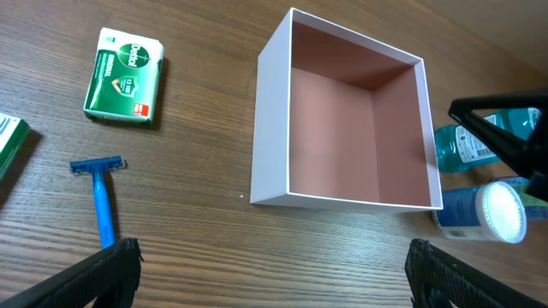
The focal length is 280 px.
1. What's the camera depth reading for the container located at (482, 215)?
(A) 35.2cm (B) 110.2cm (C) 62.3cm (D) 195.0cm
A
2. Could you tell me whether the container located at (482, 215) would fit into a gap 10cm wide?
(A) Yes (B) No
A
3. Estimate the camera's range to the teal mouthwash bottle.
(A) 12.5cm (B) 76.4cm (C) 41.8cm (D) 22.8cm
C
